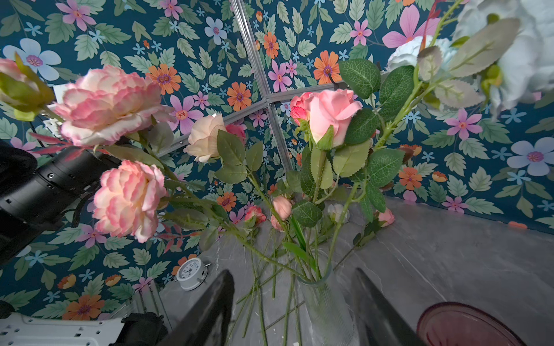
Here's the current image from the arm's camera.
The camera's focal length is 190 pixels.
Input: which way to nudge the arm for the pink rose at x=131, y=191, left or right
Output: left
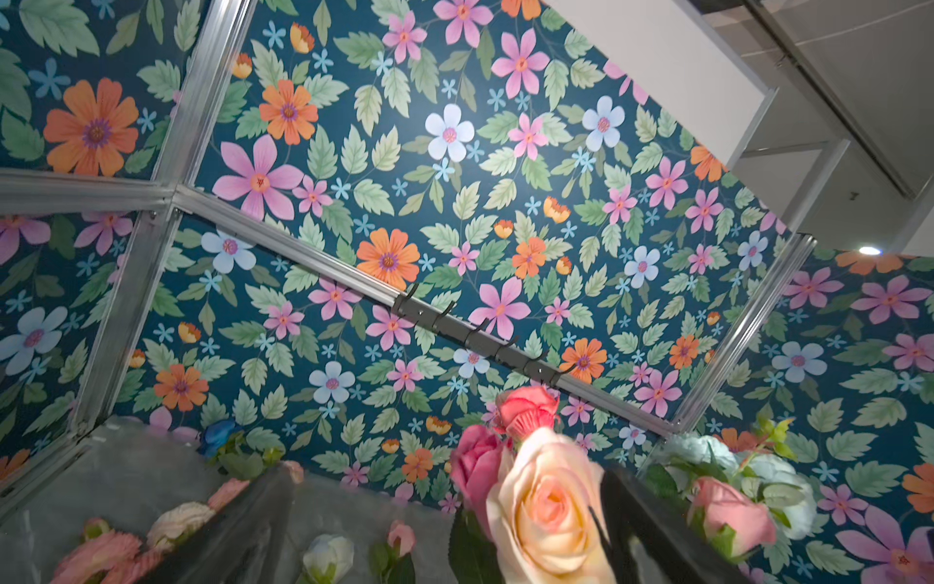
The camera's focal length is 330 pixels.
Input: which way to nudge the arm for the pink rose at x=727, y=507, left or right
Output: right
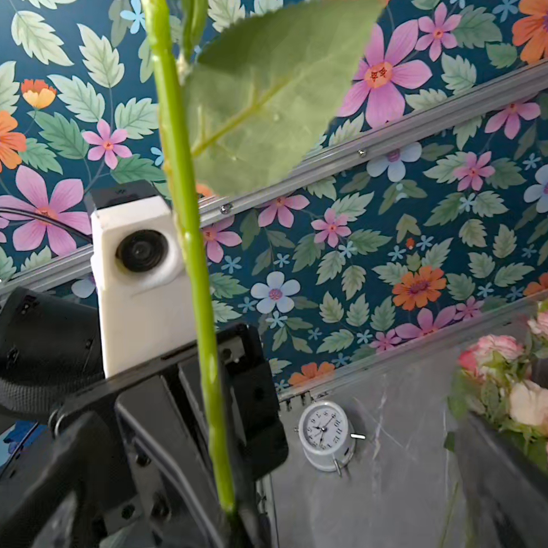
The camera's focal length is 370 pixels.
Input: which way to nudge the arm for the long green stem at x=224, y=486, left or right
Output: left
